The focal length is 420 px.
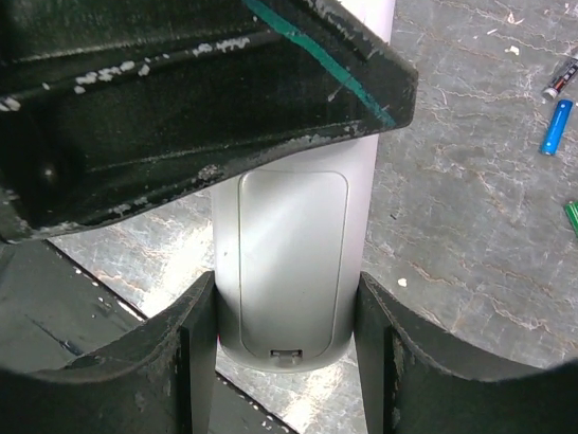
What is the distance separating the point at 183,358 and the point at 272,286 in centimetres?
3.4

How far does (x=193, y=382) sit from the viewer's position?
0.093 meters

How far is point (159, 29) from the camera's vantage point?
0.069m

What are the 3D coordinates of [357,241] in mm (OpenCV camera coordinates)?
(19, 7, 114)

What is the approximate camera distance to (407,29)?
1.102 feet

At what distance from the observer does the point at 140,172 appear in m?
0.078

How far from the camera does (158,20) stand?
6.8 cm

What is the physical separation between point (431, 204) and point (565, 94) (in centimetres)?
13.4

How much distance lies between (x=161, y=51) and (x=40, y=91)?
2.0 centimetres

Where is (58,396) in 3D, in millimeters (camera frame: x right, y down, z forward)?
(-25, 19, 44)

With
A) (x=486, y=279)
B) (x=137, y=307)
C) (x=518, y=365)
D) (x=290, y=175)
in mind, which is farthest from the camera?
(x=137, y=307)

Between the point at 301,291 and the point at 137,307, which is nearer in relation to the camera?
the point at 301,291

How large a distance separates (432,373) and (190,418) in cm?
5.6

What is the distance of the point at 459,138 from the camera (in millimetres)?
328

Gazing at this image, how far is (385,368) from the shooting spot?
0.090 m

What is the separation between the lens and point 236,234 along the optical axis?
110 millimetres

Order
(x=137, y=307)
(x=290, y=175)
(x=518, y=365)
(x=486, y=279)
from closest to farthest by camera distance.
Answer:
(x=518, y=365) → (x=290, y=175) → (x=486, y=279) → (x=137, y=307)

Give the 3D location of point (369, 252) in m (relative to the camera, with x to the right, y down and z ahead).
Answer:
(0.065, 0.029, 0.331)

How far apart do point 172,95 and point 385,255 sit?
0.279 m

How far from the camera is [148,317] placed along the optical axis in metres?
0.349

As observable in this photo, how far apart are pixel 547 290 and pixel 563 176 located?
0.090 m

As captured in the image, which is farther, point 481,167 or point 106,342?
point 106,342

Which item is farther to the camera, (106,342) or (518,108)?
(106,342)
